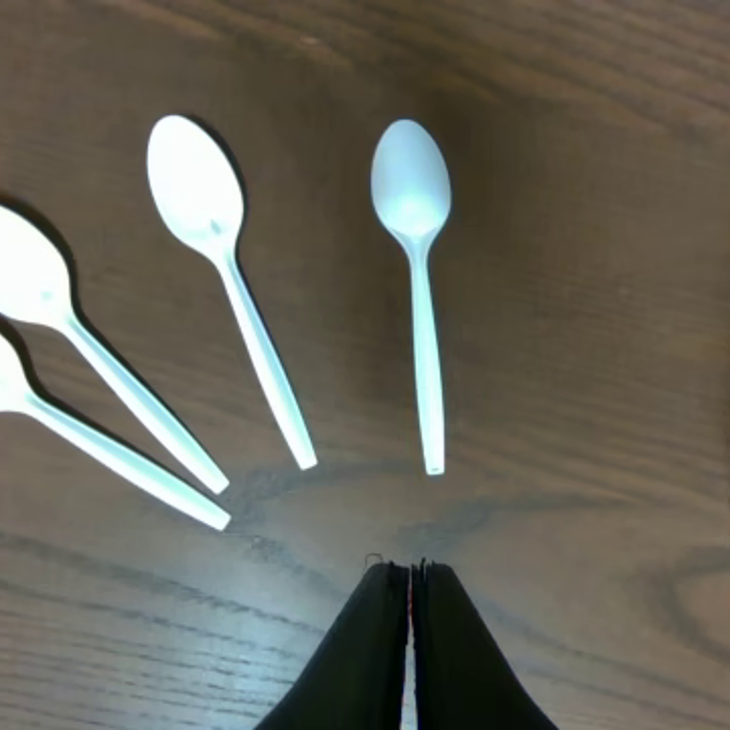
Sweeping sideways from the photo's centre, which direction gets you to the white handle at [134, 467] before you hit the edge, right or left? left
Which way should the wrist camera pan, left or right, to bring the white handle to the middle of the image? left
